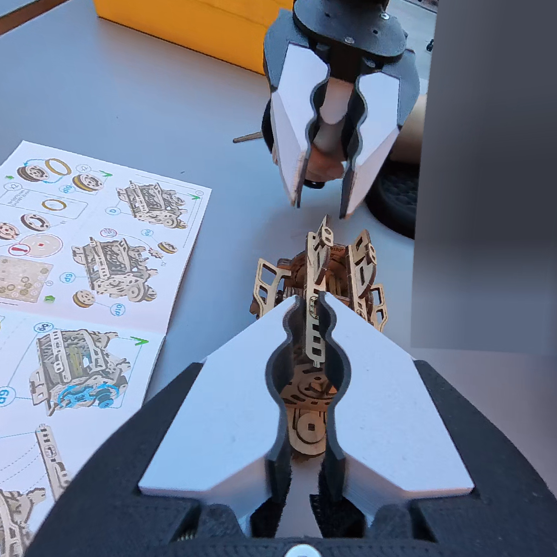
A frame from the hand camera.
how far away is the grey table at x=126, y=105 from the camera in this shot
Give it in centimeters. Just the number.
37.4
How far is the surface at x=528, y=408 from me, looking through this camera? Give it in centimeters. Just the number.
22.5
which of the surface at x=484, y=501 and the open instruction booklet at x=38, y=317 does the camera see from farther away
open instruction booklet at x=38, y=317
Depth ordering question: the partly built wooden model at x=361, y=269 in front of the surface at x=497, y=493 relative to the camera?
no
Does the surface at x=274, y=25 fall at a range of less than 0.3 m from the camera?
yes
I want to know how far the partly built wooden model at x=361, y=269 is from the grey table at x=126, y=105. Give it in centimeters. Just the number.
30.8
